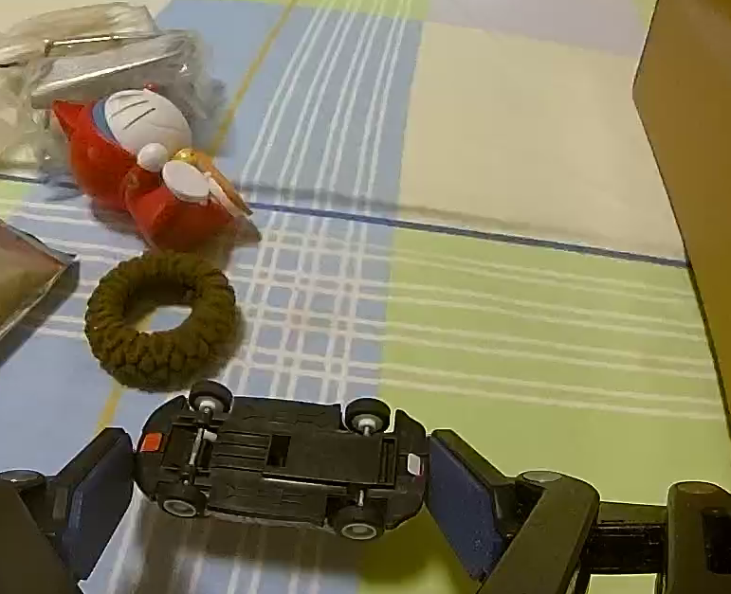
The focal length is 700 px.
Operator: Looking at this photo, what's the depth of the surface at <42, 368>? In centimeters, please. Round it.
Robot: 20
Operator: Can you tell me whether the surface at <301, 406> or the surface at <599, 532> is closer to the camera?
Robot: surface at <599, 532>
Operator: How far away from the viewer does the surface at <579, 368> sit? In centimeters, please. Round it.
Robot: 22
Operator: Does the surface at <280, 192> sit beyond the 50 cm mark from the camera? Reply YES or NO.
Robot: NO.
Operator: distance from camera to the surface at <118, 506>? In centimeters, please. Round it.
Robot: 12
